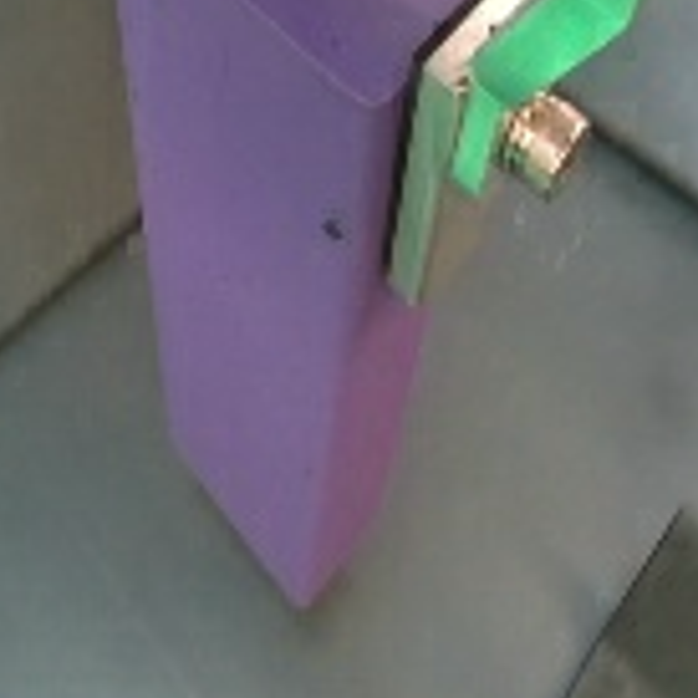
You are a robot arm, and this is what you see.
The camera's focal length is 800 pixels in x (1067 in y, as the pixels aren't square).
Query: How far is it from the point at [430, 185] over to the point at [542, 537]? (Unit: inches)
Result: around 7.5 in
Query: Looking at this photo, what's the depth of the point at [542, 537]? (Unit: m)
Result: around 0.288 m
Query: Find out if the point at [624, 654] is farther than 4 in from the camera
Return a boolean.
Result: true
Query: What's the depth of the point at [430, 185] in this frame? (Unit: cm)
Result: around 11.8 cm
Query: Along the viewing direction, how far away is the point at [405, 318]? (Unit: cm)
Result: around 16.3 cm
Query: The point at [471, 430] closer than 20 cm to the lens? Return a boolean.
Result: false
